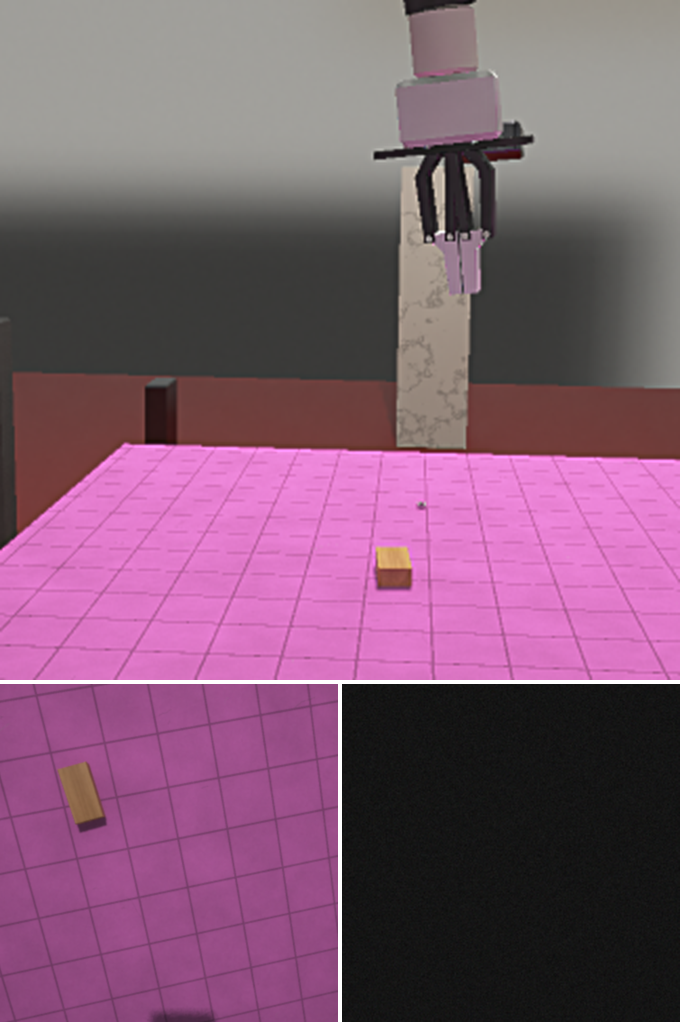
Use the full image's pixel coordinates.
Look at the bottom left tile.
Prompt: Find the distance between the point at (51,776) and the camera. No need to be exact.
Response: I'd estimate 13 inches.

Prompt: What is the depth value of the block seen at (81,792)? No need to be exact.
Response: 13 inches, roughly.

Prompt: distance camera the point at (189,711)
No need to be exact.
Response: That's 13 inches.

